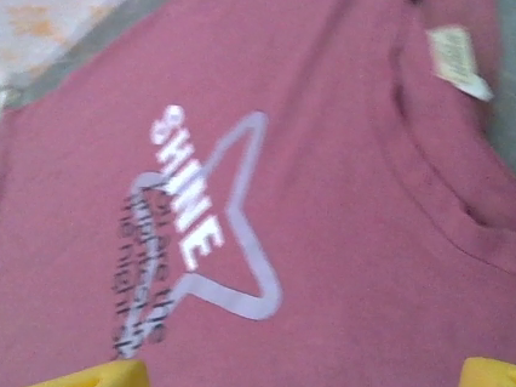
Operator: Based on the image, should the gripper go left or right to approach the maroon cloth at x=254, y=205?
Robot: Left.
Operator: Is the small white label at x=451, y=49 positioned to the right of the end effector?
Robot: Yes.
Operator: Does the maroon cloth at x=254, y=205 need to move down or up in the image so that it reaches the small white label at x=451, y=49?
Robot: Up.
